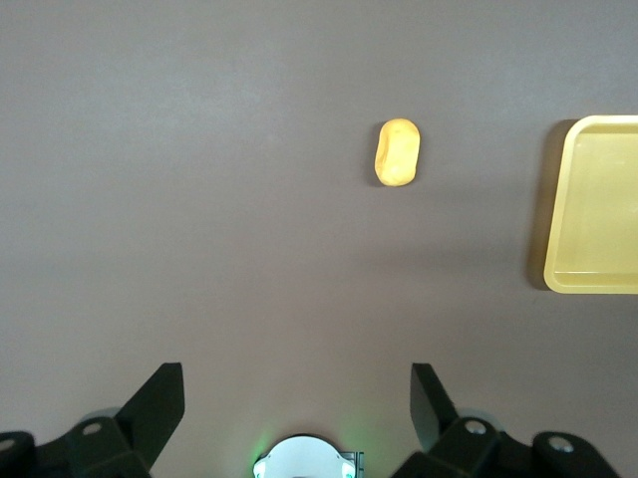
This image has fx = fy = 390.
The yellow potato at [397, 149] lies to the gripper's right.
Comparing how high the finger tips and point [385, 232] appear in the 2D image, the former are lower.
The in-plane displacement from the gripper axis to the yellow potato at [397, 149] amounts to 11 centimetres to the right and 16 centimetres up.
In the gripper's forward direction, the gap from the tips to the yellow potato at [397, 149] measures 37 centimetres.
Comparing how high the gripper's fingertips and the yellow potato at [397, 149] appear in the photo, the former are lower.
